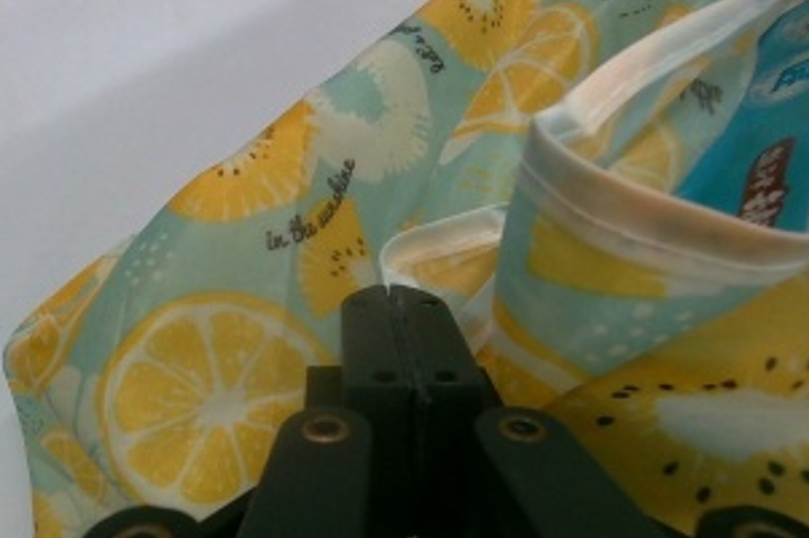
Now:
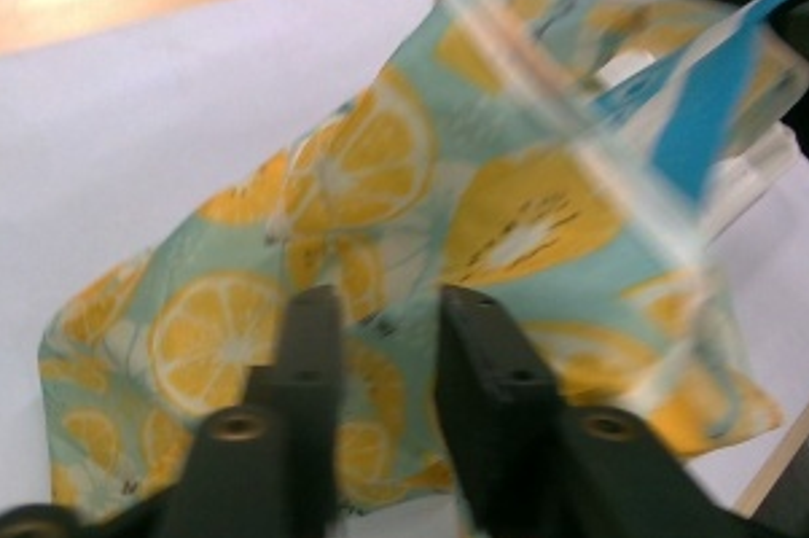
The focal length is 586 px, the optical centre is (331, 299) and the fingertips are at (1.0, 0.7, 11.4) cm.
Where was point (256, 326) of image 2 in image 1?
[252, 373]
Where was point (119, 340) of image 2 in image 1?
[64, 392]
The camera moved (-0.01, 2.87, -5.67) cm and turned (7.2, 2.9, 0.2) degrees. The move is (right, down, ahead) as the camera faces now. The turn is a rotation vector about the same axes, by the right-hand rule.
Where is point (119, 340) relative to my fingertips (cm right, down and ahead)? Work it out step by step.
In image 1: (64, 392)
Lens distortion: small
Corrected for the turn = (64, 392) rotated by (-7.2, -2.9, -0.2) degrees = (19, 474)
Shift in y = 474 − 340 = 134 px
Pixels from centre = 474 − 299 = 175 px
Depth = (focal length × move down − pixels from centre × move ahead) ÷ shift = (586 × 2.87 − 175 × (-5.67)) ÷ 134 = (1681.82 − (-992.25)) ÷ 134 = 2674.07 ÷ 134 = 20.0 cm
Right of the camera = (x − centre x) × depth ÷ focal length = (119 − 331) × 20.0 ÷ 586 = -7.2 cm
Down from the camera = (y − centre y) × depth ÷ focal length = (340 − 299) × 20.0 ÷ 586 = 1.4 cm
Offset = (right, down, depth) − fingertips = (-7.2, 1.4, 20.0) − (1.0, 0.7, 11.4) = (-8.2, 0.7, 8.6) cm
Is that point where the fingertips would close? no
